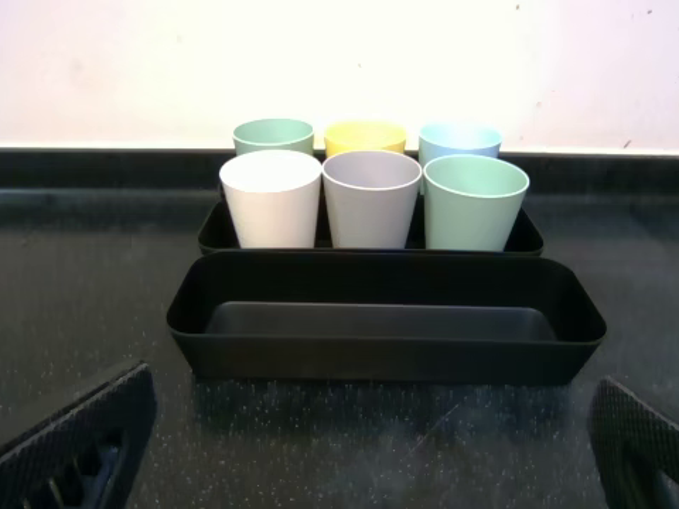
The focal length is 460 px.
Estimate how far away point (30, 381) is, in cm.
29.0
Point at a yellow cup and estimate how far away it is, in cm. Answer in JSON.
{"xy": [365, 135], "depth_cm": 42.7}
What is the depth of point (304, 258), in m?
0.328
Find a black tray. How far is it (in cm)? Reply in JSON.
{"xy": [321, 316], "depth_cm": 33.7}
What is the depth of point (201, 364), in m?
0.282
